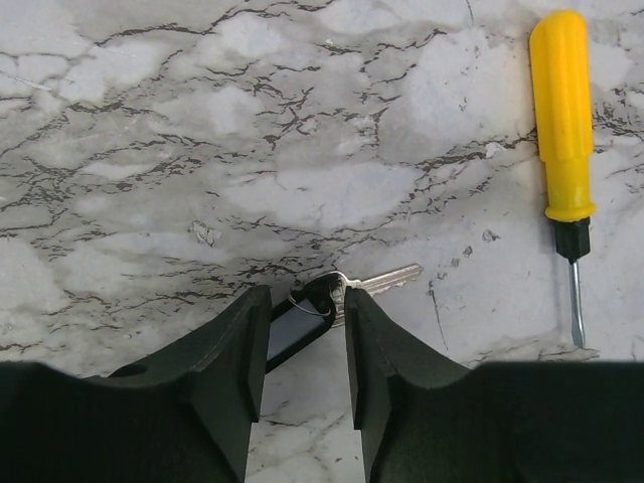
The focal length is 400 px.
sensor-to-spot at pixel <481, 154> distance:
0.166 meters
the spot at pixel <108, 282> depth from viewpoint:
0.143 meters
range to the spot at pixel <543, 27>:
0.150 meters
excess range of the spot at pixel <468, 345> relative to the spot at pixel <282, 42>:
0.048 meters
